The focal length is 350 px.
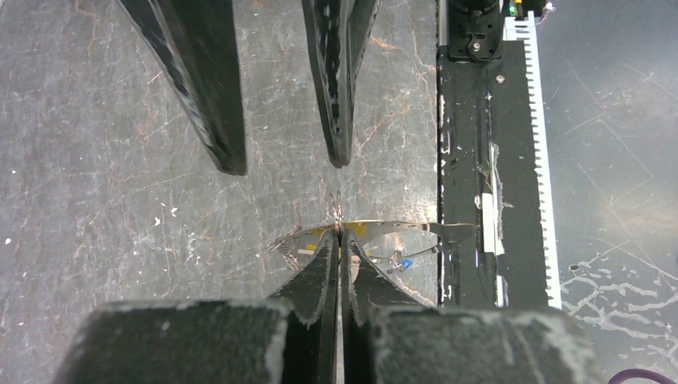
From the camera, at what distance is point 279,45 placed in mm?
496

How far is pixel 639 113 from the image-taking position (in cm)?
42.1

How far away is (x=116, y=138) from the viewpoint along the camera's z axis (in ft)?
1.563

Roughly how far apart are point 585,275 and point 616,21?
0.347m

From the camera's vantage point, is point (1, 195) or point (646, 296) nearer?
point (646, 296)

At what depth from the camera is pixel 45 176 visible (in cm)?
46.9

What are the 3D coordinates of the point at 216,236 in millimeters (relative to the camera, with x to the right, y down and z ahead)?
(-158, 53, 426)

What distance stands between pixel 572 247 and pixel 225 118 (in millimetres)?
415

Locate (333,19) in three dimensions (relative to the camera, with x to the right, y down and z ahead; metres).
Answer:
(-0.003, -0.040, 0.079)

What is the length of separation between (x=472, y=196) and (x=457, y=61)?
0.189m

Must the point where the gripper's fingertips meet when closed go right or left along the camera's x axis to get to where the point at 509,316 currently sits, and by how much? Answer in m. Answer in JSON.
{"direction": "right", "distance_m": 0.018}

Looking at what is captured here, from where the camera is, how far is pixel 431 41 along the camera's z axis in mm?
477

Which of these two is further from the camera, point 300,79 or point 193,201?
point 300,79

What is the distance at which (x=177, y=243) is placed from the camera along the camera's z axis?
42.7 centimetres

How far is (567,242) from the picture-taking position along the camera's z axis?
15.23 inches

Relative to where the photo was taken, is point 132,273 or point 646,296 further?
point 132,273

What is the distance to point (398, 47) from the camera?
47.8 centimetres

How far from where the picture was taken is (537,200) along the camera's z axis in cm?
40.3

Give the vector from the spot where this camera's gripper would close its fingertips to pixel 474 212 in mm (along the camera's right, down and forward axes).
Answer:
(155, 4, 258)

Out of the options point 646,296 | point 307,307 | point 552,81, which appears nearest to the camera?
point 307,307

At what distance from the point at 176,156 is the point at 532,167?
45.4 cm

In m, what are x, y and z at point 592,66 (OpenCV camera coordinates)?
(0.321, -0.165, 0.444)

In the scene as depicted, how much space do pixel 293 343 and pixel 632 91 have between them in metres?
0.554

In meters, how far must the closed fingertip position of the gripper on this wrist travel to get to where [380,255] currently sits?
0.263

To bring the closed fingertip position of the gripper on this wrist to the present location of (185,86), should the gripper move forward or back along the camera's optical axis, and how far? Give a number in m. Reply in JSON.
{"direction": "back", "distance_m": 0.062}

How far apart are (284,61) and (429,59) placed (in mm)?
202

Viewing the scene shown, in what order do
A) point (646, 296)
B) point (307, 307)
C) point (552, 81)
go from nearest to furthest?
point (307, 307)
point (646, 296)
point (552, 81)
